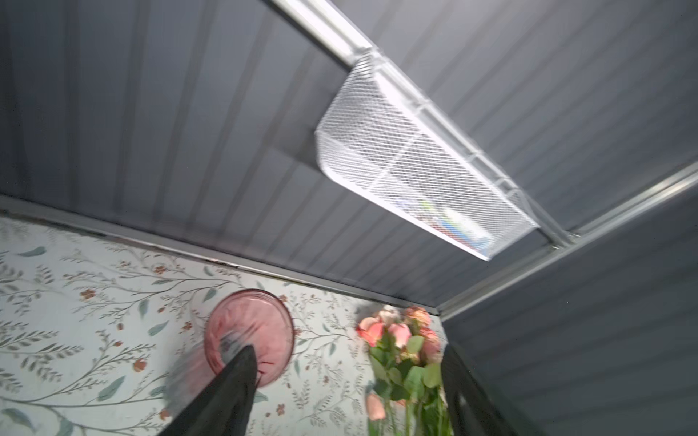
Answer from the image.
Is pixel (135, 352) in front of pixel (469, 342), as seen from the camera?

yes

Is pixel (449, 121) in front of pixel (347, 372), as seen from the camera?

yes

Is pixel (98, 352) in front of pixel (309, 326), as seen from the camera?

yes

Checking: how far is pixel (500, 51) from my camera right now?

13.3 in

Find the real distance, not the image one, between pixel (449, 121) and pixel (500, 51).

4.0 in

